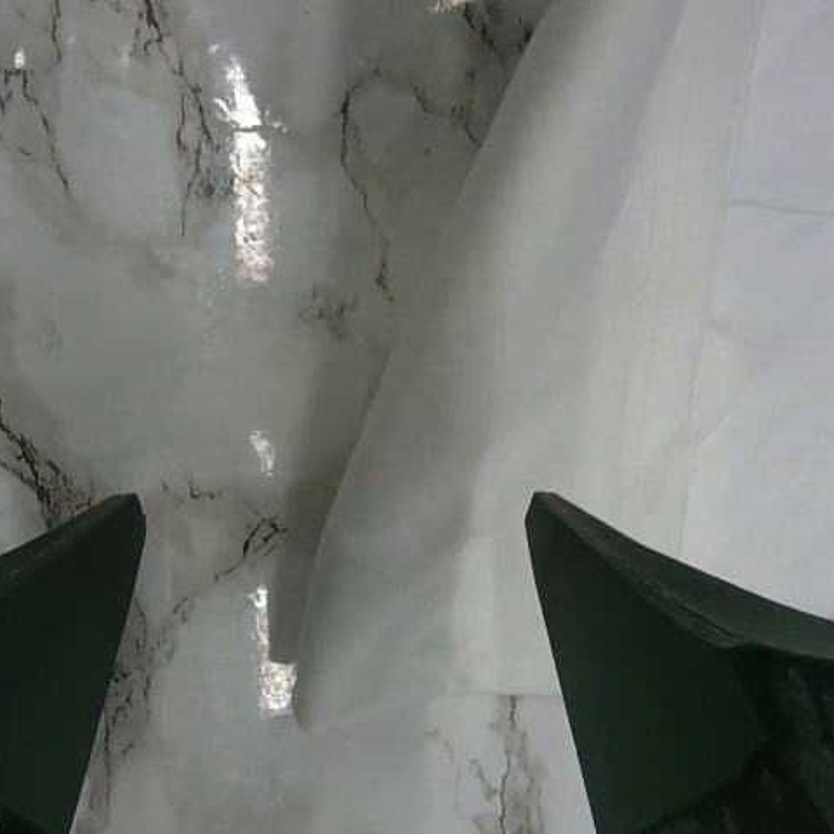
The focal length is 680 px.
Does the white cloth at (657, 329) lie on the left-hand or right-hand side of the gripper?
Right.
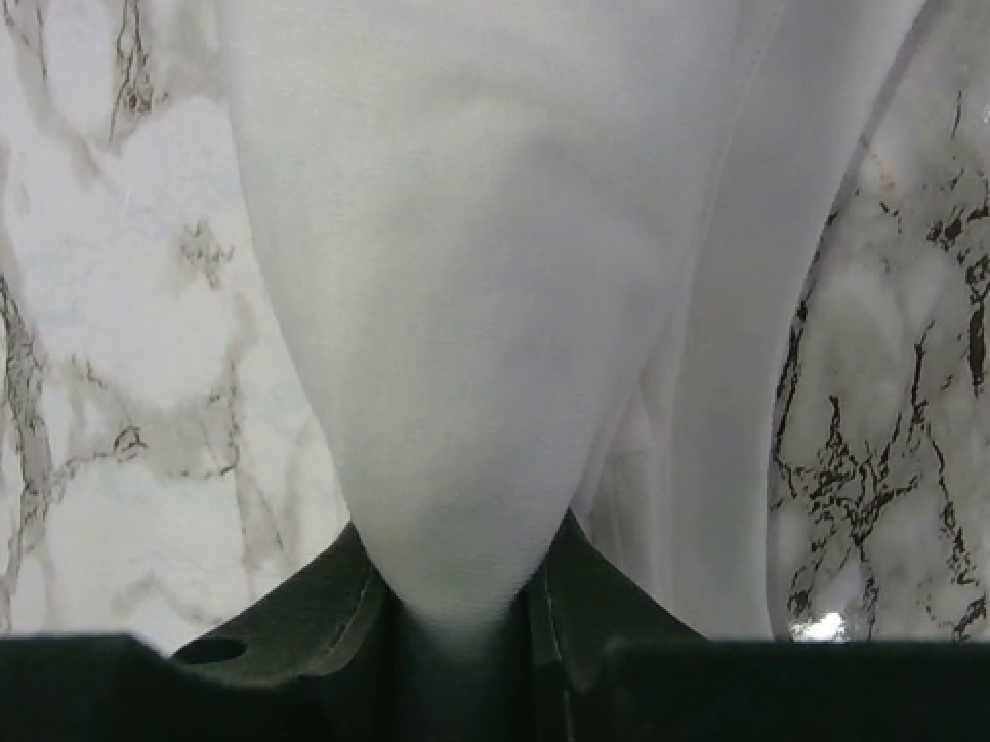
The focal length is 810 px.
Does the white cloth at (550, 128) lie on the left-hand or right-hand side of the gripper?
Right.
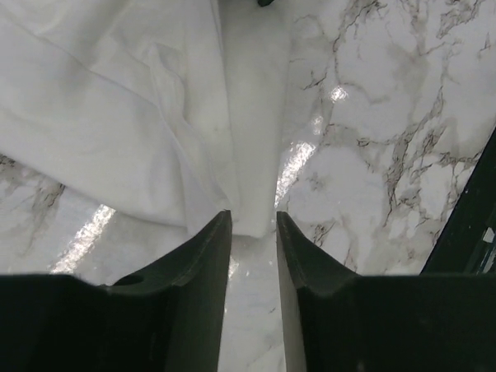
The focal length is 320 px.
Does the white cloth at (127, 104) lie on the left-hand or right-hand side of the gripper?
Left.
